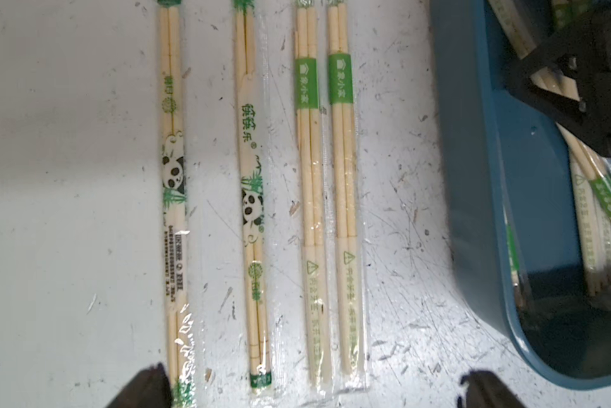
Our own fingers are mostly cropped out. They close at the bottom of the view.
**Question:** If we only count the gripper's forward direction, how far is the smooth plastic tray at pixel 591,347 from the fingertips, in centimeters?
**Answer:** The axial distance from the jaws to the smooth plastic tray at pixel 591,347 is 9.9 cm.

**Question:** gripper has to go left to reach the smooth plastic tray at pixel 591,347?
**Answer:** Nope.

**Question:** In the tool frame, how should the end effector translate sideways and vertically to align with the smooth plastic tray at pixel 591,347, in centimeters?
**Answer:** The alignment correction needed for the smooth plastic tray at pixel 591,347 in the gripper's own frame is 14.9 cm to the right and 10.6 cm down.

